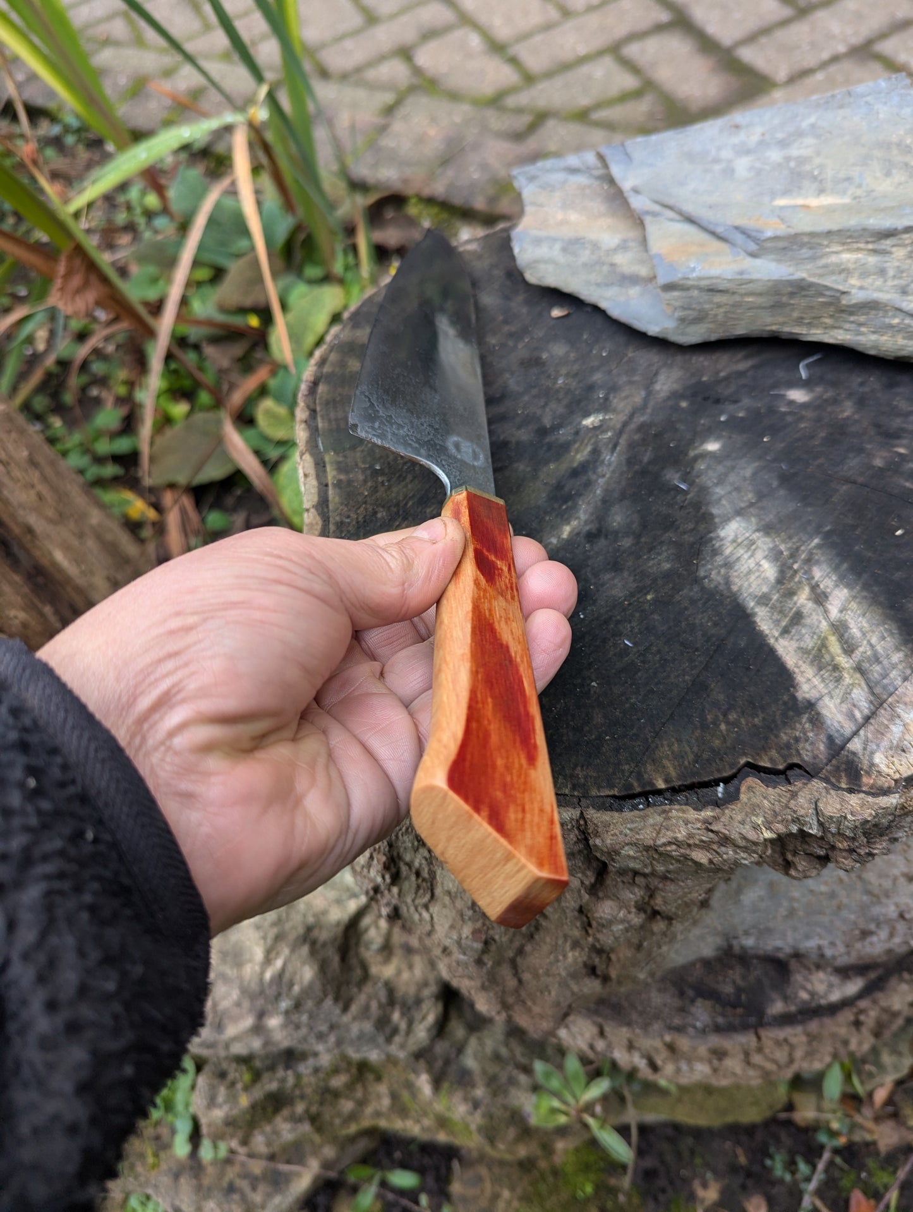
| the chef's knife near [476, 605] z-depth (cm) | 32.7 |
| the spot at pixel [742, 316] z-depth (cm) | 40.0 |
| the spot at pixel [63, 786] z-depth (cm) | 28.7 |
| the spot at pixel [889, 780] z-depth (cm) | 31.0 |
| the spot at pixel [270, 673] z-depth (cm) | 32.4 |
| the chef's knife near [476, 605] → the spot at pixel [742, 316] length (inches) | 6.4 |
